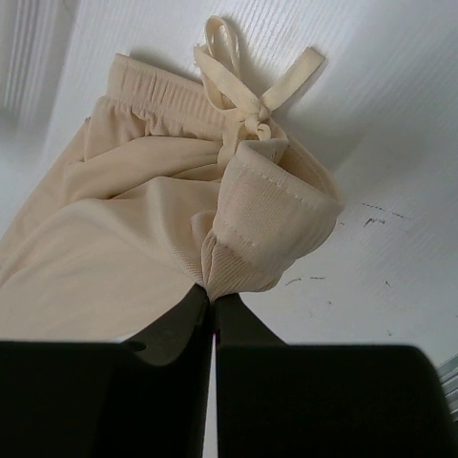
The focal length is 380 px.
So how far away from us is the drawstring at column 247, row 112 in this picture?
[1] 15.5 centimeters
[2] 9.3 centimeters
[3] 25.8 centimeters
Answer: [3] 25.8 centimeters
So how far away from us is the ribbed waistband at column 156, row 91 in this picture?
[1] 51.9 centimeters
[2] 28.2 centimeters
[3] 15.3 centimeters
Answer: [2] 28.2 centimeters
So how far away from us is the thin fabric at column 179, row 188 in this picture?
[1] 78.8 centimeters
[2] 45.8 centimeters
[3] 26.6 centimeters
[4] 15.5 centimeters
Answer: [3] 26.6 centimeters
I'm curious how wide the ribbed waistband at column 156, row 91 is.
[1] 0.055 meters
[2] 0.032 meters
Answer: [2] 0.032 meters
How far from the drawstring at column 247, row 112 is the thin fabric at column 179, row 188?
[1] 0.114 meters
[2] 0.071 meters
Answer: [2] 0.071 meters
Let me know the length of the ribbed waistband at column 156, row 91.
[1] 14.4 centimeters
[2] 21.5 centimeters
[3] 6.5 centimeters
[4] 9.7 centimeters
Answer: [4] 9.7 centimeters
